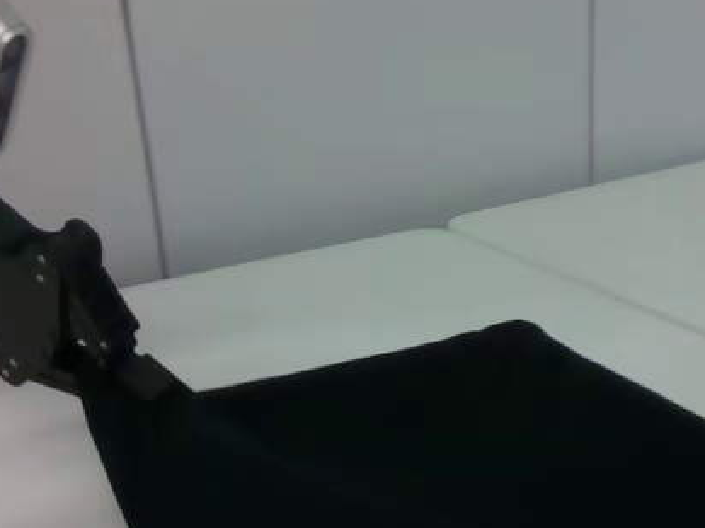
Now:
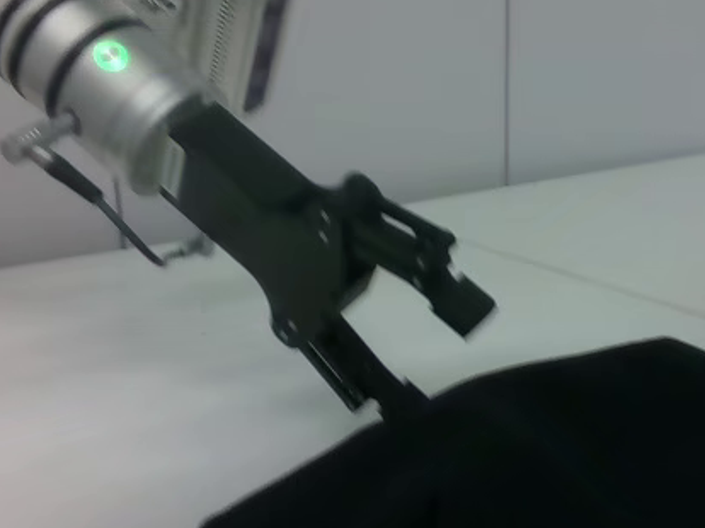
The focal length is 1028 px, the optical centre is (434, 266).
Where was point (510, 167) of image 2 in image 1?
[594, 162]
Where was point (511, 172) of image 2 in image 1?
[597, 168]
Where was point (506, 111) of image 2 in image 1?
[590, 100]
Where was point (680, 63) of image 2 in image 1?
out of view
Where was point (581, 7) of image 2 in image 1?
out of view
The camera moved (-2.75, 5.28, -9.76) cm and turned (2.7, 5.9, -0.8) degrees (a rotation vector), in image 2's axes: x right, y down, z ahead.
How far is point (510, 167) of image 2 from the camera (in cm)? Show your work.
Same point in image 1: (594, 162)
Lens distortion: small
Corrected for the turn = (594, 162) rotated by (-2.7, -5.9, 0.8) degrees = (488, 213)
Disparity in y = 213 - 167 = 46 px
Pixels from centre = 213 - 266 = -53 px
Depth = (focal length * move down - pixels from centre * move ahead) / disparity = (1028 * 5.28 - (-53) * (-9.76)) / 46 = (5427.84 - 517.28) / 46 = 4910.56 / 46 = 106.8 cm
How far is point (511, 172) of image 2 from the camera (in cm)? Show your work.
Same point in image 1: (597, 168)
Lens distortion: small
Corrected for the turn = (597, 168) rotated by (-2.7, -5.9, 0.8) degrees = (490, 219)
Disparity in y = 219 - 172 = 47 px
Pixels from centre = 219 - 266 = -47 px
Depth = (focal length * move down - pixels from centre * move ahead) / disparity = (1028 * 5.28 - (-47) * (-9.76)) / 47 = (5427.84 - 458.72) / 47 = 4969.12 / 47 = 105.7 cm
